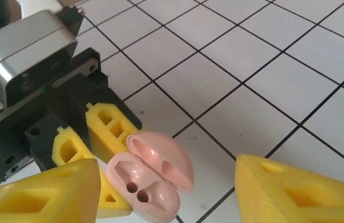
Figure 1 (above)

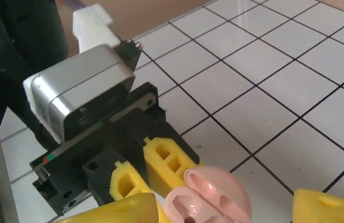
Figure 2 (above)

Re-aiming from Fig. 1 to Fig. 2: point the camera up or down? up
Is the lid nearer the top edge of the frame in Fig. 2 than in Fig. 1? no
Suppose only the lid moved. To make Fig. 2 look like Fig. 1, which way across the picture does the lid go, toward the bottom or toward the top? toward the top
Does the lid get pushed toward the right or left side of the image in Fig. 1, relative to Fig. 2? left
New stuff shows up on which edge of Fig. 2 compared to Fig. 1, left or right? left
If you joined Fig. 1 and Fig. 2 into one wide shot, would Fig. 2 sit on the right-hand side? no
